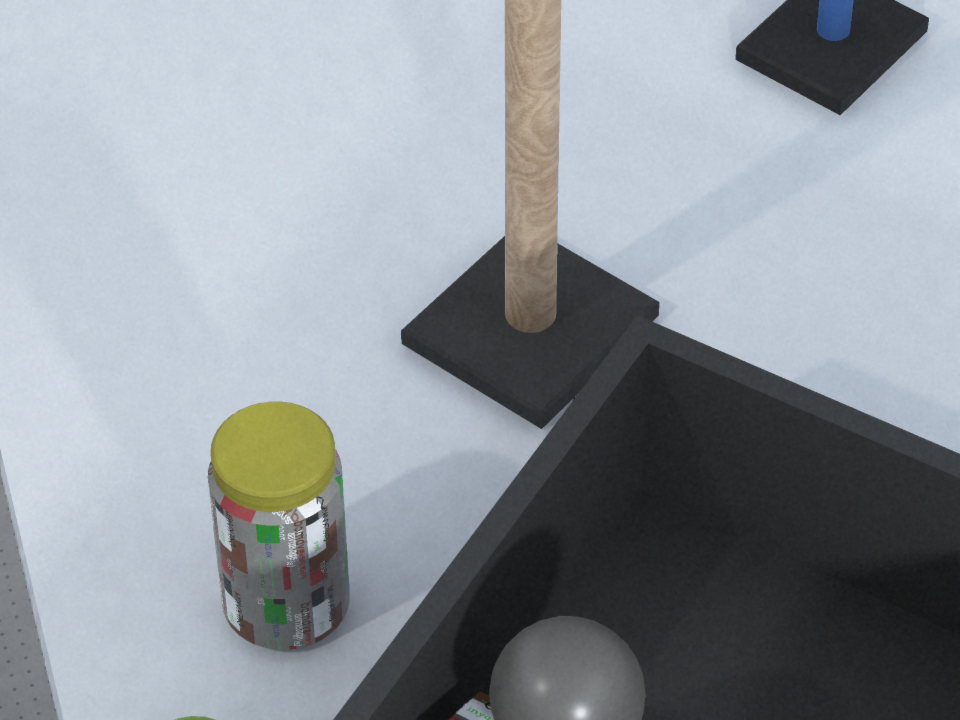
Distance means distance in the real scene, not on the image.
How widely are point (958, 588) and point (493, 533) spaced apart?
0.806 feet

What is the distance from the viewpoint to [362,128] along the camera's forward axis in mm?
1861

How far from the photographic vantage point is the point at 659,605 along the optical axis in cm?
163.1

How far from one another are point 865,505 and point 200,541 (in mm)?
344

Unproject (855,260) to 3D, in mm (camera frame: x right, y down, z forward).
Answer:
(209, -55, 1790)

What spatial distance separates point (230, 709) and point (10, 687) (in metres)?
0.966

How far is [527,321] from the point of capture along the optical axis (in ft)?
5.675

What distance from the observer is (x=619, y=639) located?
146.6 centimetres

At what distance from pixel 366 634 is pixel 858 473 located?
26.1 centimetres

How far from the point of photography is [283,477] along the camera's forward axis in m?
1.528

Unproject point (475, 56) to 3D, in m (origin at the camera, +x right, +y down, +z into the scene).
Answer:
(-0.003, -0.179, 1.900)

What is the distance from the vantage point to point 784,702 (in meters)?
1.591

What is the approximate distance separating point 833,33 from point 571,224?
0.675ft

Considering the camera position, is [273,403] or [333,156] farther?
[333,156]

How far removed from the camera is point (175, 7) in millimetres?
1930

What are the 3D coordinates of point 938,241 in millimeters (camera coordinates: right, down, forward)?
(257, -66, 1799)

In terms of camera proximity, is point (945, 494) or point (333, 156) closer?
point (945, 494)

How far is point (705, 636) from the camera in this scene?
1.618 metres

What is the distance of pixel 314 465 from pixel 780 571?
0.265m

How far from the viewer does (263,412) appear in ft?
5.099

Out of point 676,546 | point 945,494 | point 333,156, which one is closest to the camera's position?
point 945,494

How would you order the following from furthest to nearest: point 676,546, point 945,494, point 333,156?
point 333,156 → point 676,546 → point 945,494

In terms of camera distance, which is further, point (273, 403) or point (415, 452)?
point (415, 452)
